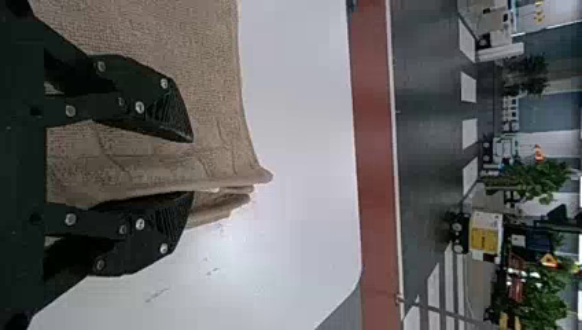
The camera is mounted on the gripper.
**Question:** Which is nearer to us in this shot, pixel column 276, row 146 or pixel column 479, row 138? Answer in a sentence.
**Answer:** Pixel column 276, row 146 sits closer.

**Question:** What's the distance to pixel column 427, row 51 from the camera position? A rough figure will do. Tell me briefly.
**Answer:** 386 cm, roughly.

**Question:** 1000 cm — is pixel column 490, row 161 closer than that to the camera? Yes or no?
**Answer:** Yes.

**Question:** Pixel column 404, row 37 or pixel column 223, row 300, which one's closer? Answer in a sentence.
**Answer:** Pixel column 223, row 300 is nearer.

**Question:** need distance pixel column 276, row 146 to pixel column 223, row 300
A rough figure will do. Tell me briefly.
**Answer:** About 16 cm apart.

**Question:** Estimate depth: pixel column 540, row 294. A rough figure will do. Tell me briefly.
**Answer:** About 842 cm from the camera.

